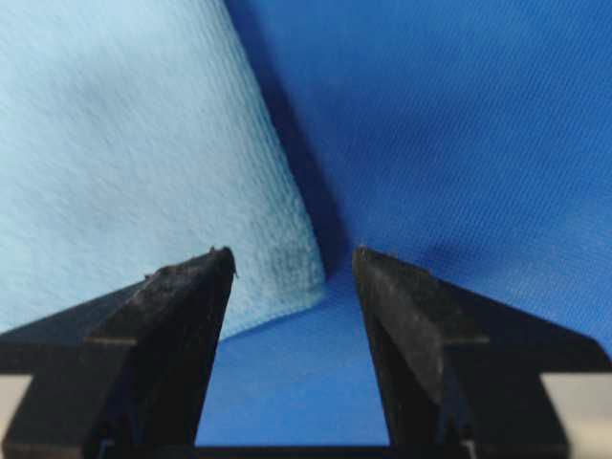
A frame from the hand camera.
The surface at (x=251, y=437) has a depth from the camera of 8.1 in.
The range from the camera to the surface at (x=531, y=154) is 7.6 in.
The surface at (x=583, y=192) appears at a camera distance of 7.5 in.
